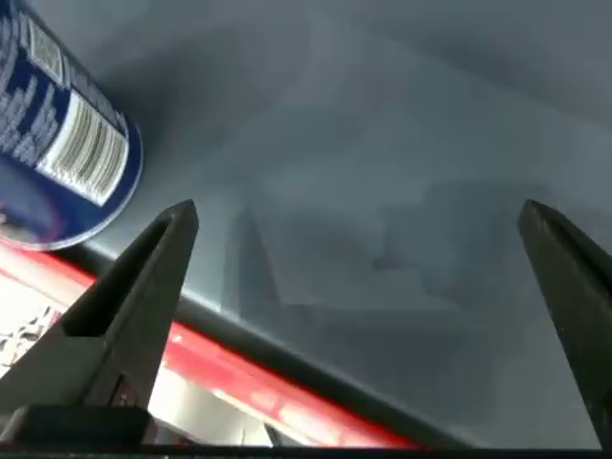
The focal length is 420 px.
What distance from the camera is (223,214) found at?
16.3 cm

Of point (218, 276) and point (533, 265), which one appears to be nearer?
point (533, 265)

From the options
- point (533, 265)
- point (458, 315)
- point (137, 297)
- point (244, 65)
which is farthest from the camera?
point (244, 65)

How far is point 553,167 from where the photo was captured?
16.7 centimetres

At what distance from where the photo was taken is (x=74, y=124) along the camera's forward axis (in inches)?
5.35

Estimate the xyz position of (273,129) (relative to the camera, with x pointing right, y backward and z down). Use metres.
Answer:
(-0.013, -0.174, -0.041)

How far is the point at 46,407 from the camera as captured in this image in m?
0.066

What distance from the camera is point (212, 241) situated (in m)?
0.160

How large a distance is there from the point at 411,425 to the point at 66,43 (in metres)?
0.210

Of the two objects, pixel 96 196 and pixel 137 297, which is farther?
pixel 96 196

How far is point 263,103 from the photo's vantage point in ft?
0.581

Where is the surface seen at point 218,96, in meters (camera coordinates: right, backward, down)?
(-0.036, -0.179, -0.056)

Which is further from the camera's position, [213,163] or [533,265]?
[213,163]

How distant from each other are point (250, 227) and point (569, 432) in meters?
0.132

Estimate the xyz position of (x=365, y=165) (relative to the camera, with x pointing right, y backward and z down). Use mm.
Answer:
(25, -168, -26)

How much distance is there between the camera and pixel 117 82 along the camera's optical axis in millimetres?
181

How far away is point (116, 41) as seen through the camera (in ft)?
0.617

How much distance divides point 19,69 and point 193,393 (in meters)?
0.119

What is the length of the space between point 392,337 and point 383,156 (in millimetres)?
72

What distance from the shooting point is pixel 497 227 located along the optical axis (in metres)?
0.159

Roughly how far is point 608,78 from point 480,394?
0.149m

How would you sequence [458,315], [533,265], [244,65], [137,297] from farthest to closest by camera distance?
[244,65]
[458,315]
[533,265]
[137,297]
